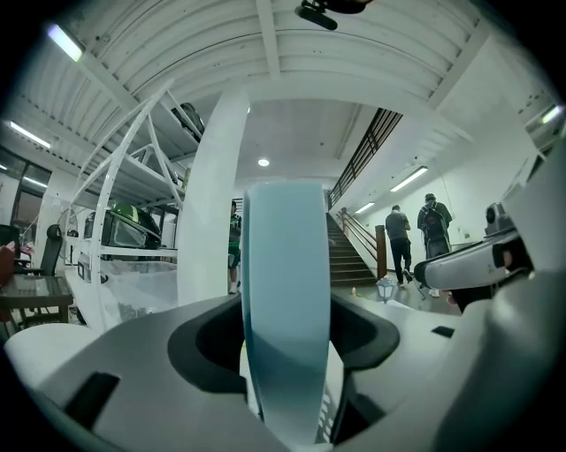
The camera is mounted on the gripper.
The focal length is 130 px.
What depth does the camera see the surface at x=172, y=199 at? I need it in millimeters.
867 millimeters

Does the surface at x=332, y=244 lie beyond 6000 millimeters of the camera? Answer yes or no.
no

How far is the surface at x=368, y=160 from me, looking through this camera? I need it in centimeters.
286.2 centimeters

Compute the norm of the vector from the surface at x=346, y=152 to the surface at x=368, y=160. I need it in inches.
158.4 inches

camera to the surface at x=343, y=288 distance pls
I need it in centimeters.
240.7 centimeters

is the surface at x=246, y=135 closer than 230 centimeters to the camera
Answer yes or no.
no

